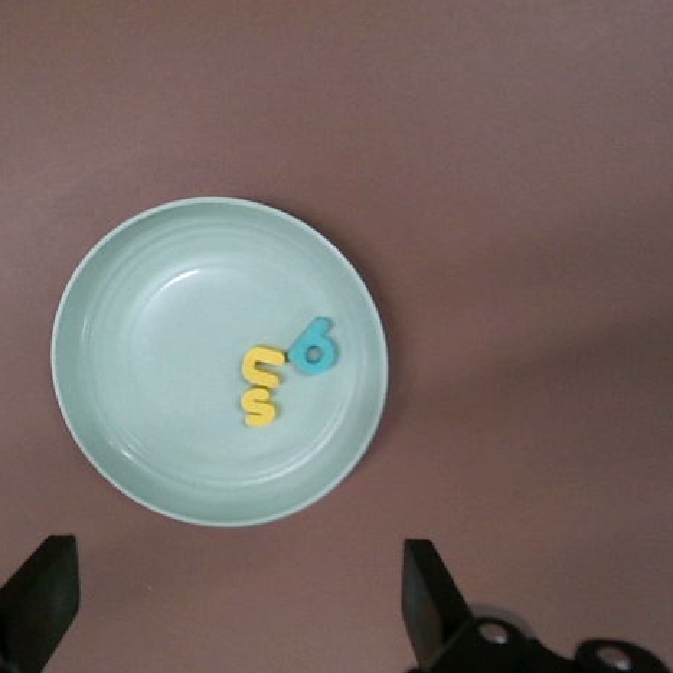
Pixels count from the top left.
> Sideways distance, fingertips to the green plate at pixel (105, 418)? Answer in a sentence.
The off-center distance of the green plate at pixel (105, 418) from the gripper centerline is 3.9 in left.
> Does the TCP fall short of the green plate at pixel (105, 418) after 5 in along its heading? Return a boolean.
True
